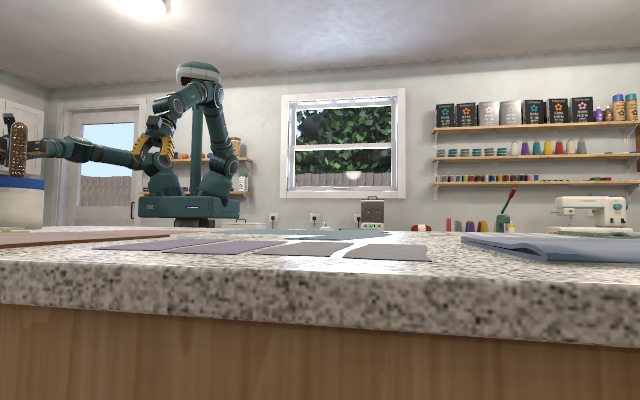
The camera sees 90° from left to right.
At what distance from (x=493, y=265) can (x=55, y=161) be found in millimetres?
4274

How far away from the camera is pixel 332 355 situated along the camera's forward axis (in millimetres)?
230

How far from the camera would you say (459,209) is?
2.645 m

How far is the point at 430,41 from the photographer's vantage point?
245.1 centimetres

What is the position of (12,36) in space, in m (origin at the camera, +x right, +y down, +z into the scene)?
(-2.350, -1.250, 2.450)

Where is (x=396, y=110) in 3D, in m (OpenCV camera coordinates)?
(0.665, -0.778, 2.784)

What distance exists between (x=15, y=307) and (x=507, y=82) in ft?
10.364

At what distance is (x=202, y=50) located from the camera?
8.603 feet

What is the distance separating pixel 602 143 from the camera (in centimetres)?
249.3

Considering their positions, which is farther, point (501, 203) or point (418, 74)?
point (418, 74)

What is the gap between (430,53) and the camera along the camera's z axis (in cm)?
262.8

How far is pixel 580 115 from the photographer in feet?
7.947

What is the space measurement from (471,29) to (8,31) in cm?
340.1

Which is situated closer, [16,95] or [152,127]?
[152,127]

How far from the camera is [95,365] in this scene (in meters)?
0.263

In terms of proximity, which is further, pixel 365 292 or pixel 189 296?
pixel 189 296

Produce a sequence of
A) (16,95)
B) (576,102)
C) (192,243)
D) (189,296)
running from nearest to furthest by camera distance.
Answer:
(189,296) < (192,243) < (576,102) < (16,95)

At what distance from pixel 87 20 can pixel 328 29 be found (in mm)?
1687

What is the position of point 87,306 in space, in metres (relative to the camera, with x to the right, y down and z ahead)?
(-0.169, 0.078, 0.233)

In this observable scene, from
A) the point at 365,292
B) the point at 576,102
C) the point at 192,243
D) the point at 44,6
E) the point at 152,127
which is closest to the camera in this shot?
the point at 365,292

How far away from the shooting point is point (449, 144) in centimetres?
269.0

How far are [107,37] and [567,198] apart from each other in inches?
138.04

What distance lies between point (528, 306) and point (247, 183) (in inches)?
112.13
